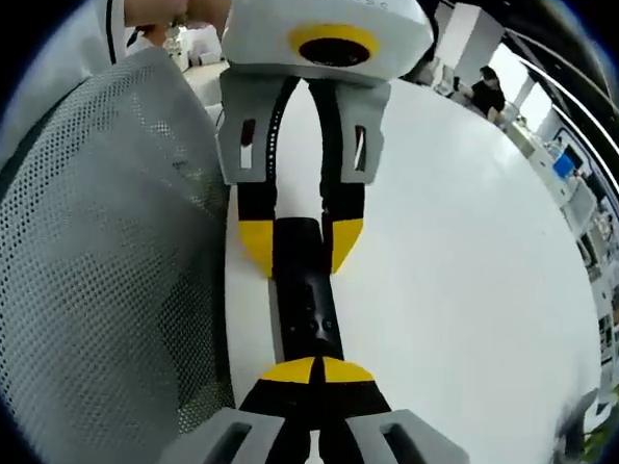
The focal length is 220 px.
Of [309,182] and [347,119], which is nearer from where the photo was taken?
[347,119]

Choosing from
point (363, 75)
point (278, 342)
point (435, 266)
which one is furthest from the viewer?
point (435, 266)

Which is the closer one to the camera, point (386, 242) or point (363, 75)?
point (363, 75)

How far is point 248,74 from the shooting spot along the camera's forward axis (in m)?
0.082

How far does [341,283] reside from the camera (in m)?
0.165

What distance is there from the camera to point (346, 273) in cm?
17.0

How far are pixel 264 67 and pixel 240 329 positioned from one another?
0.154 meters

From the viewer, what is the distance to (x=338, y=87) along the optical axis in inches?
3.76

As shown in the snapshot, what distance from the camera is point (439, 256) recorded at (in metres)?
0.193

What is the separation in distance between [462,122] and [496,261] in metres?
0.526

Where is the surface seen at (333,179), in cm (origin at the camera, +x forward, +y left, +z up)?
(13.0, -1.4, 3.2)

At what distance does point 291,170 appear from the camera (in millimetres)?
227

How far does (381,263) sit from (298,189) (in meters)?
0.104

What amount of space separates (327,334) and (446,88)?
11.202ft

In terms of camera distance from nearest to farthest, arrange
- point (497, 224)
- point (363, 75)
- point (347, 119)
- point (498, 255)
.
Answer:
point (363, 75), point (347, 119), point (498, 255), point (497, 224)

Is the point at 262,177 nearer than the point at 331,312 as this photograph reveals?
Yes

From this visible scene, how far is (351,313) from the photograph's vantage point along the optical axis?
152mm

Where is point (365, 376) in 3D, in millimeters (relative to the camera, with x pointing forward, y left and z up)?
(76, -24, -61)

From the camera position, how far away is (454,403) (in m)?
0.113

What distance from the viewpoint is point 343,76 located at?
0.086m

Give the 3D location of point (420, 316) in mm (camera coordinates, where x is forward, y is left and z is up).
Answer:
(156, -93, -69)

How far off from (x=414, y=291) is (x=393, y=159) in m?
0.181

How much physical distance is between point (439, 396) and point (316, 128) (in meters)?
0.337
